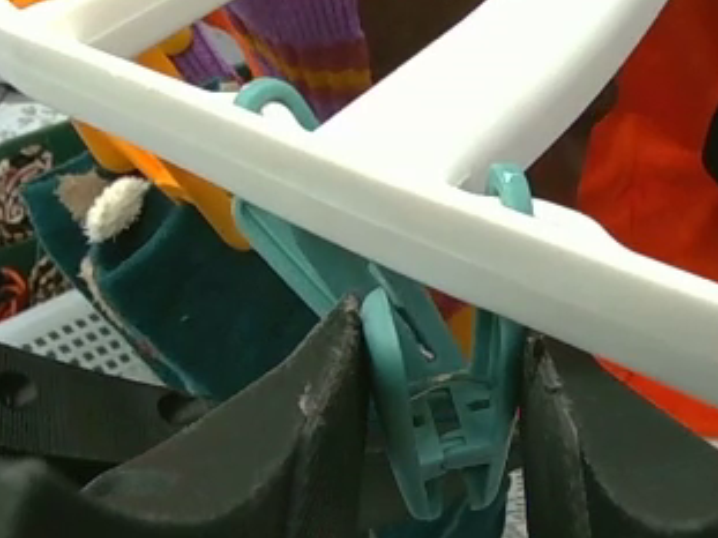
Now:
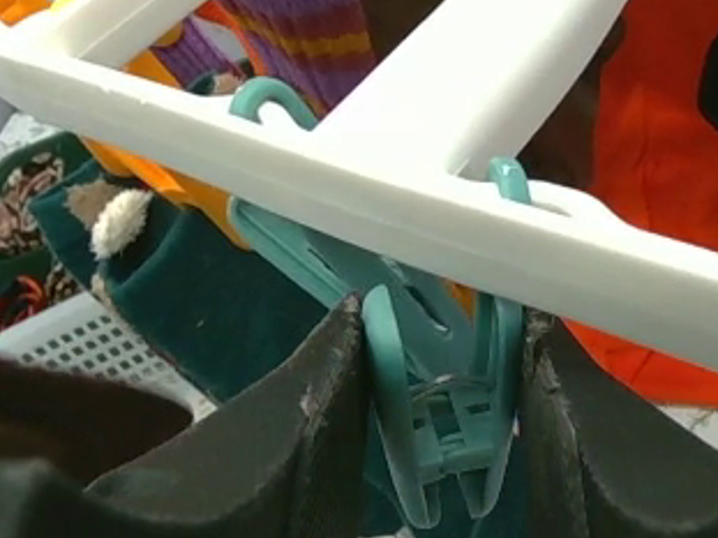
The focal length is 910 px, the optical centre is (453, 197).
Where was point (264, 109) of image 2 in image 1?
moved
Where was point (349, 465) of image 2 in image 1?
on the gripper
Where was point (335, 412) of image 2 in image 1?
on the gripper
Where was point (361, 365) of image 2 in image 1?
on the gripper
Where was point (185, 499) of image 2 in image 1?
on the gripper
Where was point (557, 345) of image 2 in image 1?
on the gripper
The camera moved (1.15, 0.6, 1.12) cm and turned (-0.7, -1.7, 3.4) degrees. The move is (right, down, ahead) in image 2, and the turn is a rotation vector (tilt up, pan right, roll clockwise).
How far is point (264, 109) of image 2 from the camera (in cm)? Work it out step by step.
In image 1: it moved, so can't triangulate
Depth ≈ 14.7 cm
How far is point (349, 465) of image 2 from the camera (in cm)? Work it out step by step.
In image 1: it moves with the camera, so can't triangulate
Depth ≈ 10.8 cm
